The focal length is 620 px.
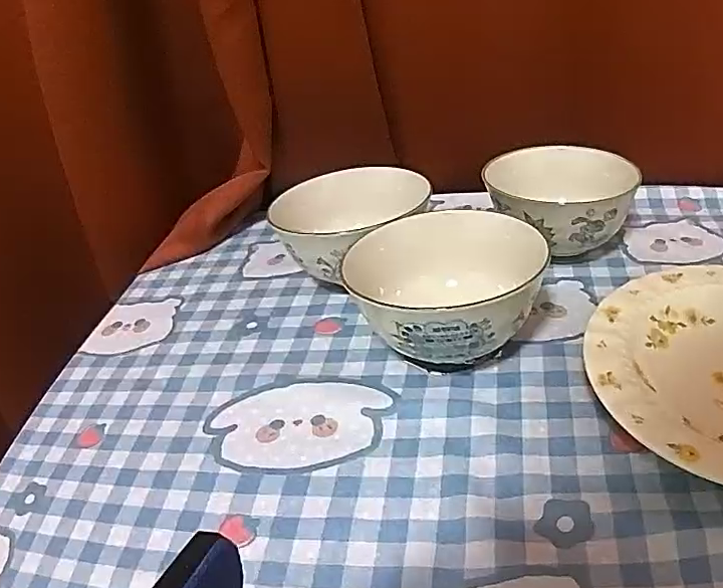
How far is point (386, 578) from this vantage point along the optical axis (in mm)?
267

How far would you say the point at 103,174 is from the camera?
0.605m

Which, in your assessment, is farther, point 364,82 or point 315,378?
point 364,82

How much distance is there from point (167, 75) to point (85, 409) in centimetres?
37.0

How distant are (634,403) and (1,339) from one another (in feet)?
2.446

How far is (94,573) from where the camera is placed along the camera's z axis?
0.295 m

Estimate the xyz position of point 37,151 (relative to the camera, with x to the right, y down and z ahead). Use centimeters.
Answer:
(-34.8, -15.5, 58.0)

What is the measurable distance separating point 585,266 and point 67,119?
0.511 m

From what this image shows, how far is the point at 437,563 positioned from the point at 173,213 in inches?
20.63

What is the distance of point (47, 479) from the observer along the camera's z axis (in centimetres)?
36.4

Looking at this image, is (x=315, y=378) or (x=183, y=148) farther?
(x=183, y=148)

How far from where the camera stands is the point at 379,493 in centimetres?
31.1

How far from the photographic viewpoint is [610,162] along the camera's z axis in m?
0.478

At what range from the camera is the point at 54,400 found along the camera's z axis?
437mm

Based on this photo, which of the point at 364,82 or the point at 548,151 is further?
the point at 364,82

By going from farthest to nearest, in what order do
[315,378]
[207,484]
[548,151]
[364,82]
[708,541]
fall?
[364,82]
[548,151]
[315,378]
[207,484]
[708,541]

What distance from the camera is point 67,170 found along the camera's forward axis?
58.4cm

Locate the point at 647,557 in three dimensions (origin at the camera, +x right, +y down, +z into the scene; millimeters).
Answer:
(129, 121, 244)

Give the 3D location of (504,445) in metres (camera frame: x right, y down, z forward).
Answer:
(0.077, 0.082, 0.322)

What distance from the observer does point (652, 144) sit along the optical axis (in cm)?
54.5

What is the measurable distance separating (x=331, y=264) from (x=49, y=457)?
9.58 inches

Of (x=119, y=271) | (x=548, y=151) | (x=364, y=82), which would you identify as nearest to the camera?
(x=548, y=151)

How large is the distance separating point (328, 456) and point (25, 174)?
1.610ft
